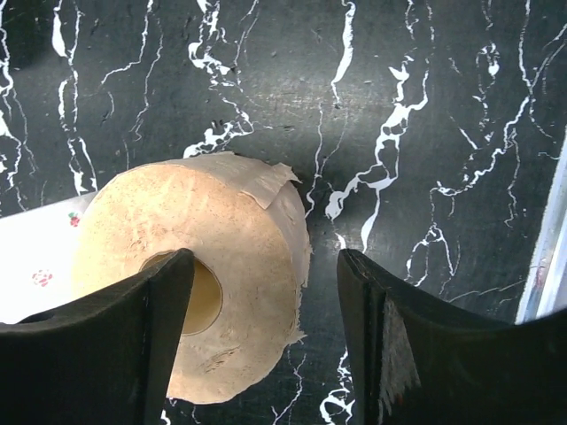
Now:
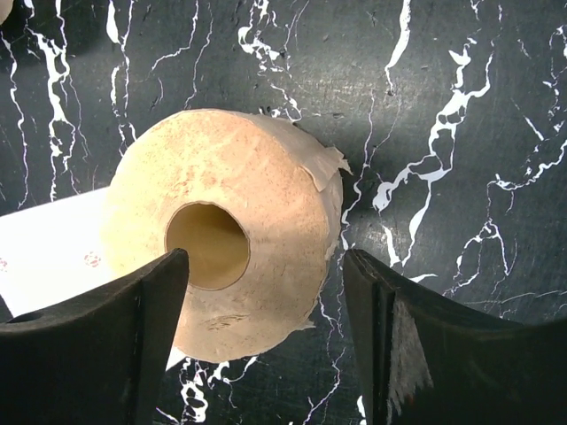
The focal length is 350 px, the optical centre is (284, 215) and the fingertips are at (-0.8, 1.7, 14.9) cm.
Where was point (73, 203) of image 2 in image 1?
[21, 220]
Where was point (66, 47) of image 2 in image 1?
[9, 60]
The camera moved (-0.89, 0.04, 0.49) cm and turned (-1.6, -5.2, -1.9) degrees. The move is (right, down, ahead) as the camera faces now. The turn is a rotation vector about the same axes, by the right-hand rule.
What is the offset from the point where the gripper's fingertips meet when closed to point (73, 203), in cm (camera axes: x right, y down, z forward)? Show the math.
Match in image 1: (21, 220)
Lens distortion: too large to triangulate
Depth by eye ≈ 18.0 cm
Right of the camera = (x − centre x) × depth ÷ focal length = (73 − 284) × 18.0 ÷ 350 = -10.9 cm
Down from the camera = (y − centre y) × depth ÷ focal length = (203 − 215) × 18.0 ÷ 350 = -0.6 cm
From the fingertips = (right, down, depth) − fingertips = (-10.9, -0.6, 18.0) − (-0.8, 1.7, 14.9) = (-10.1, -2.3, 3.1) cm
Between the fingers? no
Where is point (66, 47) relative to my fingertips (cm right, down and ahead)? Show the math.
Match in image 1: (9, 60)
Lens distortion: small
Without the rotation = (9, 60) rotated by (1.6, 5.2, 1.9) degrees = (59, 50)
Shift in x = 59 − 66 = -7 px, too small to triangulate
Depth by eye ≈ 25.5 cm
Right of the camera ≈ -16.1 cm
Down from the camera ≈ -12.5 cm
From the fingertips = (right, down, depth) − fingertips = (-16.1, -12.5, 25.5) − (-0.8, 1.7, 14.9) = (-15.3, -14.2, 10.6) cm
Between the fingers? no
